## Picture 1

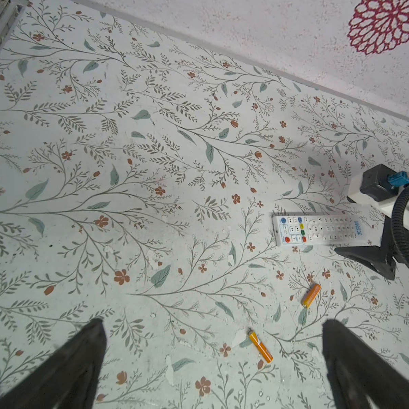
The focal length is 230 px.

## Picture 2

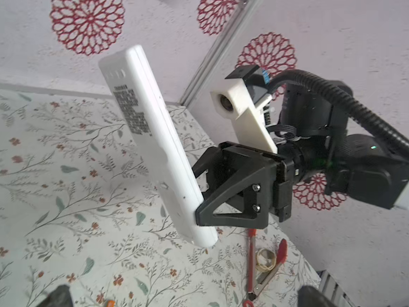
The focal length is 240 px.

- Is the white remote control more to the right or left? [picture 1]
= right
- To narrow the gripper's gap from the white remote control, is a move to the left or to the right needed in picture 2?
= left
